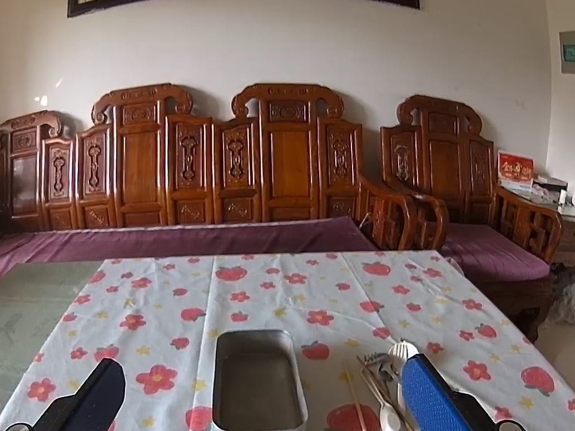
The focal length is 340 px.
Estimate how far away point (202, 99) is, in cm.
148.5
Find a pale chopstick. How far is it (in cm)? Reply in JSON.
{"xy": [348, 372], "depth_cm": 54.0}
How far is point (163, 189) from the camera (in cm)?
153.7
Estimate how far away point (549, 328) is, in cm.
129.9
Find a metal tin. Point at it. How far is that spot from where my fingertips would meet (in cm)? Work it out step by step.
Where the fingertips would meet: at (262, 352), depth ≈ 13.1 cm
Metal tin: at (258, 415), depth ≈ 46.2 cm
Forward = object depth - fingertip depth = 46.2 - 13.1 = 33.1 cm
Right of the fingertips ≈ -0.6 cm
Down from the fingertips ≈ 18.6 cm
Distance = √(forward² + right² + down²) = √(33.1² + (-0.6)² + 18.6²) = 38.0 cm
